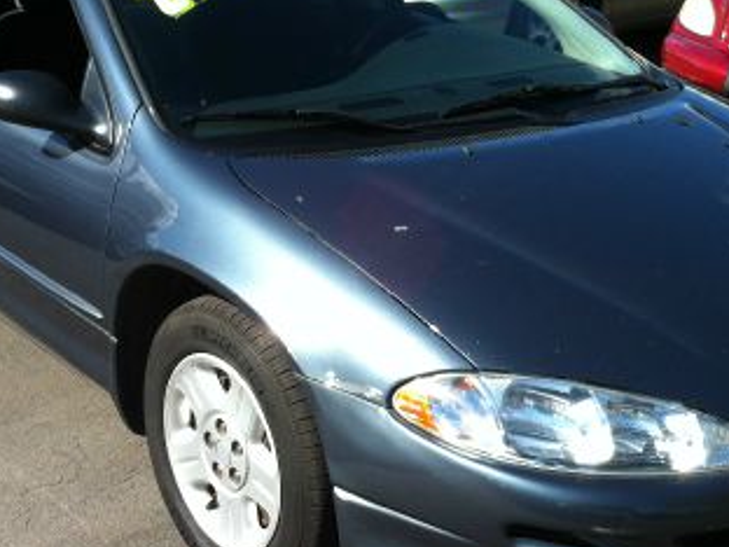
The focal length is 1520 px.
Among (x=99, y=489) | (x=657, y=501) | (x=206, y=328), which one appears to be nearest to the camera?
(x=657, y=501)

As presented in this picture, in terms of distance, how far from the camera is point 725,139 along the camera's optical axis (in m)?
3.95

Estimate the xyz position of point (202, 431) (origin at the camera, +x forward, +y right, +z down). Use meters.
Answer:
(3.44, -0.37, 0.36)

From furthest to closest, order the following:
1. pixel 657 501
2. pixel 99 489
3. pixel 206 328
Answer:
pixel 99 489, pixel 206 328, pixel 657 501

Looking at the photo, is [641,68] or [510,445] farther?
[641,68]

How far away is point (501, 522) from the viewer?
2.85m

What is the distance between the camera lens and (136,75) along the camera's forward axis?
3683mm

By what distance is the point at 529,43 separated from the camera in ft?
14.0

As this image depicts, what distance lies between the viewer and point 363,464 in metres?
2.98

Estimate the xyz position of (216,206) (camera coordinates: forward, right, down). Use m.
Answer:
(3.35, -0.33, -0.15)

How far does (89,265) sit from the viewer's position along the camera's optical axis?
369 cm

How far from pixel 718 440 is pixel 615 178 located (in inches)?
35.0

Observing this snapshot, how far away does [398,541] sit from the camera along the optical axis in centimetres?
299

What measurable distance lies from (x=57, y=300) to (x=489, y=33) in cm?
139

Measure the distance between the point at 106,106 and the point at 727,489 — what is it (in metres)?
1.77

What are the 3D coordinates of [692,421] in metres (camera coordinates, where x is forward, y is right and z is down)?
(2.86, 0.62, 0.28)

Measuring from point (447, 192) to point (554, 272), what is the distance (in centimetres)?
37

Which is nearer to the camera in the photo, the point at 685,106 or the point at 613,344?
the point at 613,344

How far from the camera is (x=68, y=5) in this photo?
4.03 meters

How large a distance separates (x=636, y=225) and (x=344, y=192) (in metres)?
0.65

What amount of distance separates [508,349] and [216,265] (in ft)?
2.34

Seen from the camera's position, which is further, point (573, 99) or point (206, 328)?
point (573, 99)

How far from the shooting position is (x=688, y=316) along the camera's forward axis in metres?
3.07
